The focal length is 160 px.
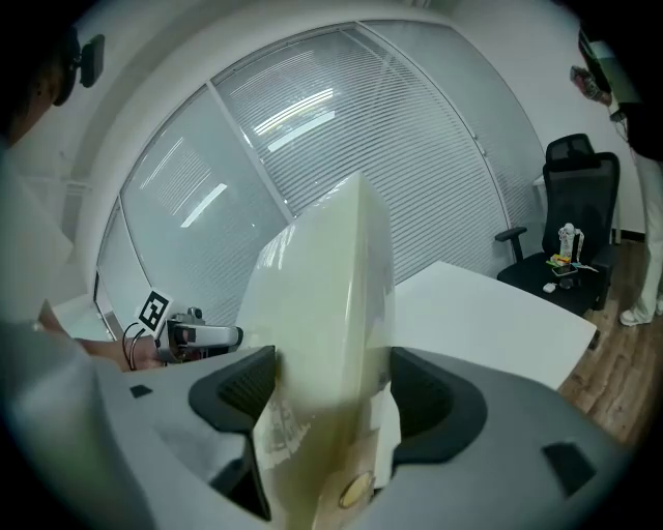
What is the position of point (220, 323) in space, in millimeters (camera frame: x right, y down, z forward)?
(-600, 303, 704)

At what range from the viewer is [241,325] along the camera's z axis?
0.492 feet

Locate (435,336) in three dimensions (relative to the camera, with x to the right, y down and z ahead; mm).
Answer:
(242, 165, 311)

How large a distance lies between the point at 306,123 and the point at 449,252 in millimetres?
895

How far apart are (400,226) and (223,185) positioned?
2.679 ft

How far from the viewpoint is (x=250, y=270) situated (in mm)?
655

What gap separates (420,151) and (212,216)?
3.300 ft

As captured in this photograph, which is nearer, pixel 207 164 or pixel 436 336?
pixel 436 336

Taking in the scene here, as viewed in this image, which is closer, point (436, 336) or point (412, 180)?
point (436, 336)

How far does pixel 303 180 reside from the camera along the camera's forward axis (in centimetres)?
59.1

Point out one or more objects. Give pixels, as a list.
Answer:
- folder (321,342)

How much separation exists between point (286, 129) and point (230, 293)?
0.799 m

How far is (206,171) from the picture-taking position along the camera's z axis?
1.829 ft

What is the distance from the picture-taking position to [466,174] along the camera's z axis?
1.924 feet

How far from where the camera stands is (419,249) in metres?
0.661

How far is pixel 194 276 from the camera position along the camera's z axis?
65.4 centimetres

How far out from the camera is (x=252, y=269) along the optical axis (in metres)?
0.655
